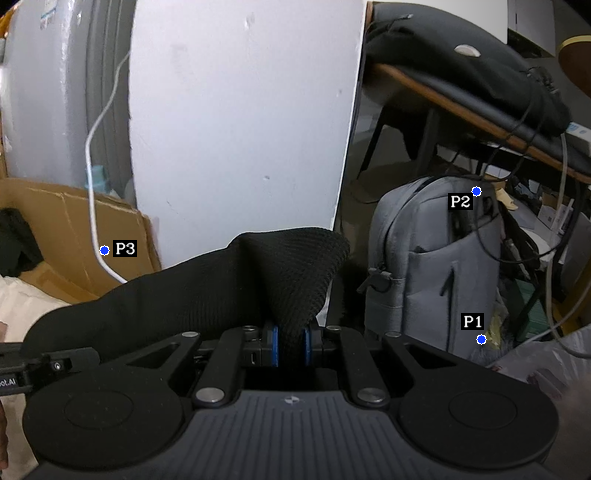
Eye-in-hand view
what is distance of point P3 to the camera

I'd say 0.331 meters.

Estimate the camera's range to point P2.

Approximately 0.318 meters.

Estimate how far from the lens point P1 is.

I'd estimate 0.418 meters.

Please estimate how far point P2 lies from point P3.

approx 0.535 meters

